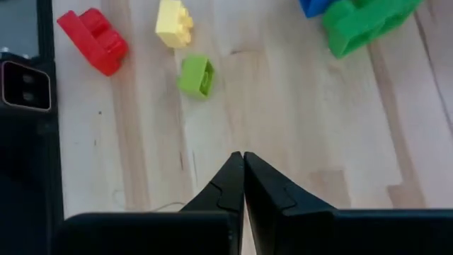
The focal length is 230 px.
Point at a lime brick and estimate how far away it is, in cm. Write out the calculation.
Pixel: (196, 75)
Edge pixels: (191, 95), (201, 55)
Size in the image = √((201 − 191)² + (95 − 55)²) = 41 px
Actual size ≈ 3.5 cm
Depth = focal length × actual size / size in the image = 230 × 3.5 / 41 = 19.6 cm
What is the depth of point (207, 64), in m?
0.200
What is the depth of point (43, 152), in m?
0.245
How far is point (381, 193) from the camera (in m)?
0.189
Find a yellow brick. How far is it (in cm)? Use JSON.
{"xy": [174, 22], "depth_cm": 20.5}
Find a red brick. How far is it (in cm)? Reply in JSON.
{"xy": [93, 40], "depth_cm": 21.7}
